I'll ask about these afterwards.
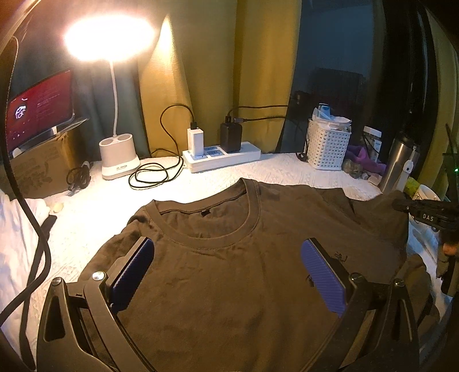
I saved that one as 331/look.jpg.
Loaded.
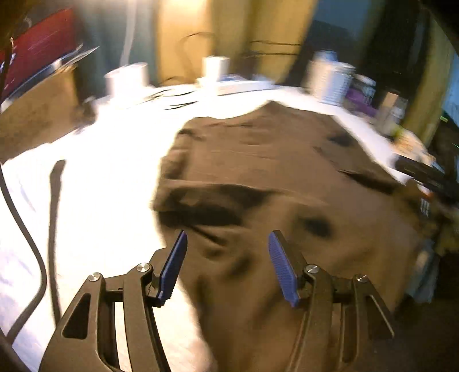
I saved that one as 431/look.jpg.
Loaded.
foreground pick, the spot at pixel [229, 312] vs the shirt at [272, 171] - the spot at pixel [229, 312]
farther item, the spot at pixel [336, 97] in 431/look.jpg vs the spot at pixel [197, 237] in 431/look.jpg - the spot at pixel [336, 97] in 431/look.jpg
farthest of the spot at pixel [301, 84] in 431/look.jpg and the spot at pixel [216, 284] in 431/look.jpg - the spot at pixel [301, 84] in 431/look.jpg
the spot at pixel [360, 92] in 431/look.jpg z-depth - 15.4 inches
